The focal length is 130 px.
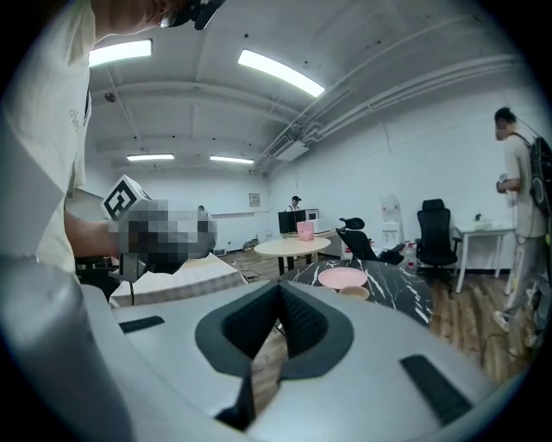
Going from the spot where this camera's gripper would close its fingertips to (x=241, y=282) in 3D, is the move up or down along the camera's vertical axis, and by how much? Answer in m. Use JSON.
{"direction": "down", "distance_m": 0.390}

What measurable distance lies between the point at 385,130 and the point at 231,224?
5127mm

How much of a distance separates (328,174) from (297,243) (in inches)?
80.15

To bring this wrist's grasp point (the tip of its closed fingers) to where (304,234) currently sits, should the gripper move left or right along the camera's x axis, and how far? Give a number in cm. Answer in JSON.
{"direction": "right", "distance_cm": 39.3}

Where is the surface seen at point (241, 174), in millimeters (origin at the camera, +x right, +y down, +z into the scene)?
(-1417, -1781, 5000)

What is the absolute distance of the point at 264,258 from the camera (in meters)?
3.755

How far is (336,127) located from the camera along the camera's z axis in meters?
2.078

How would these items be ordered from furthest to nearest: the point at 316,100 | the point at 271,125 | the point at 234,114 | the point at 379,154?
the point at 271,125 → the point at 234,114 → the point at 379,154 → the point at 316,100

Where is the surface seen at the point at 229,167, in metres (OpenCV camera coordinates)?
(-1.780, -1.926, 4.567)

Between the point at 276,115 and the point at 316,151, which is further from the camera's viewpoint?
the point at 316,151

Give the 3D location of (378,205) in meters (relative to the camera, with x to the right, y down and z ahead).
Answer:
(1.787, -0.234, 1.970)

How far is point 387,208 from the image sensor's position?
67.99 inches

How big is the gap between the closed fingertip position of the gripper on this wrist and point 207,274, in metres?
0.895

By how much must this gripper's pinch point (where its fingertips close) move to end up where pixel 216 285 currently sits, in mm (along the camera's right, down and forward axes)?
(-381, 367, 627)

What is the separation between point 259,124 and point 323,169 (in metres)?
1.948

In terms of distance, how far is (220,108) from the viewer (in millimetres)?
2079

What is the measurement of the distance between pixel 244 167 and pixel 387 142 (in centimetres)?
447.8

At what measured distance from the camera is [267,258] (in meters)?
3.719

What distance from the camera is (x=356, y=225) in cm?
127.7

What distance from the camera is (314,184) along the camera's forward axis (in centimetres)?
330.9

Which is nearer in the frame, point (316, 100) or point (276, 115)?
point (316, 100)

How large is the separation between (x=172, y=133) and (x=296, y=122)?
2979mm

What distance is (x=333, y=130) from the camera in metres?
2.174

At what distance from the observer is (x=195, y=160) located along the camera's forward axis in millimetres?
3773

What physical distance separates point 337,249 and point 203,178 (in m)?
4.893

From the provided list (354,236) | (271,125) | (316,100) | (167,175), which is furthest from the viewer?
(167,175)

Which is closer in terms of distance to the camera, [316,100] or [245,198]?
[316,100]
